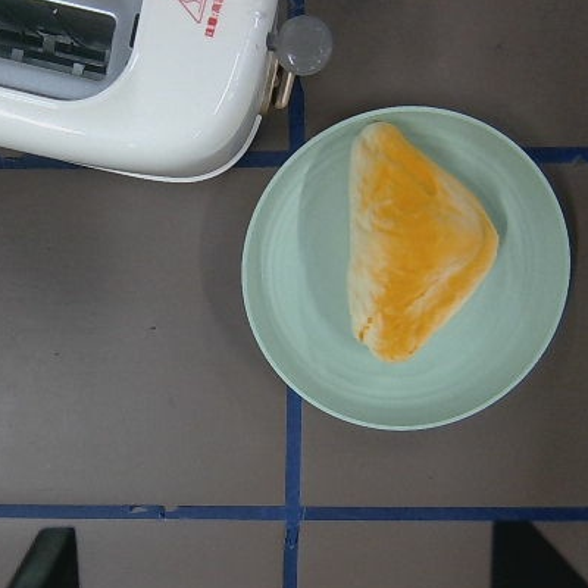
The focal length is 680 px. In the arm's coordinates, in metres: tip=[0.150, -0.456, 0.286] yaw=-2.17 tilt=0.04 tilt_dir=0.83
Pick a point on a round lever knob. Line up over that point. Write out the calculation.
Round lever knob: at (305, 41)
Going straight down, the gripper lands at: (266, 347)
Error right in the picture ≈ 0.016 m
Error up in the picture ≈ 0.151 m
Picture right, in the arm's axes = (cos(yaw), sin(yaw)) = (cos(-2.17), sin(-2.17)) = (-0.564, -0.826)
Picture up, in the arm's axes = (-sin(yaw), cos(yaw)) = (0.826, -0.564)
Move = error right × picture right + error up × picture up = 0.016 × (-0.564, -0.826) + 0.151 × (0.826, -0.564) = (0.116, -0.098) m
New position = tip + move = (0.150, -0.456) + (0.116, -0.098) = (0.266, -0.554) m
Distance to move = √(0.116² + (-0.098)²) = 0.152 m
Lined up before moving (within 0.02 m)? 0.152 ≥ 0.02, so no
